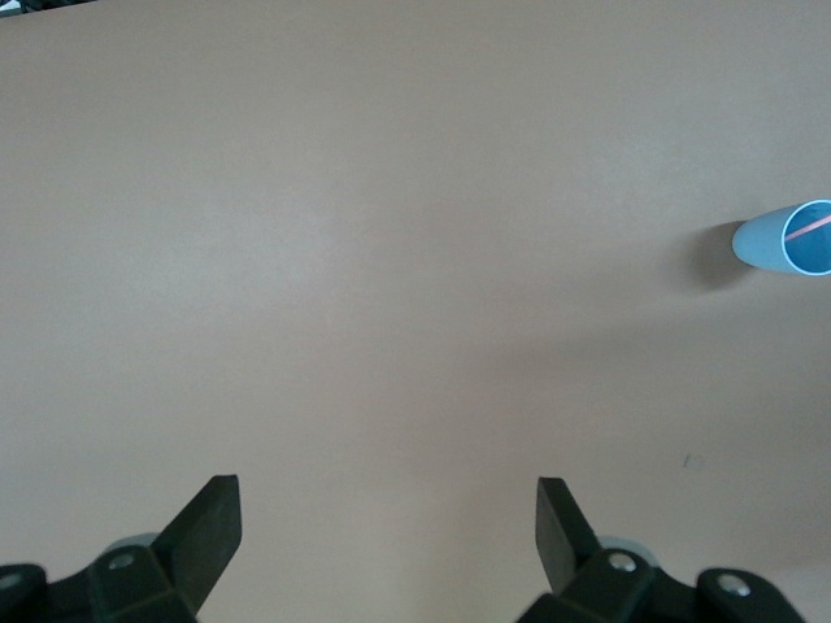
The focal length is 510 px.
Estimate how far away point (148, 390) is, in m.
0.634
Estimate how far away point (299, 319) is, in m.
0.625
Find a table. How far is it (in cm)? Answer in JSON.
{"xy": [391, 521], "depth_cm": 65.4}
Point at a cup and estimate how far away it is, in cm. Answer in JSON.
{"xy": [782, 242], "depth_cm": 51.0}
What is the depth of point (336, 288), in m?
0.621
